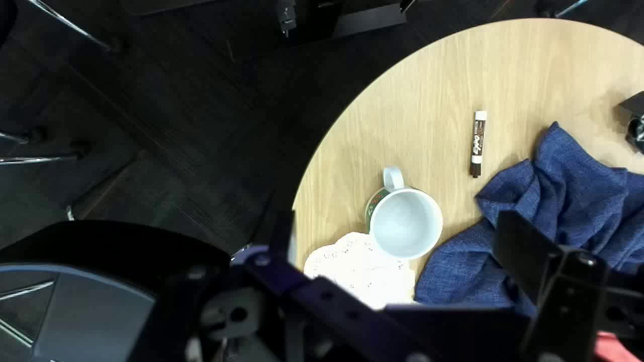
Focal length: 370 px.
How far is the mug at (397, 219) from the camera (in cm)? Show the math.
Actual span ≈ 11.7 cm
Edges: (376, 244), (422, 192)
Span in the image = √((422 − 376)² + (244 − 192)²) = 69 px
Distance = focal length × actual span ÷ span in the image = 370 × 11.7 ÷ 69 = 62.7 cm
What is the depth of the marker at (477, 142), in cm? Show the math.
Actual span ≈ 11.9 cm
Edges: (474, 177), (481, 110)
Span in the image = √((481 − 474)² + (177 − 110)²) = 67 px
Distance = focal length × actual span ÷ span in the image = 370 × 11.9 ÷ 67 = 65.7 cm
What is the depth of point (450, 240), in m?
0.68
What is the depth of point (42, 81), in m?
1.28
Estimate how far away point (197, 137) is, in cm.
135.9
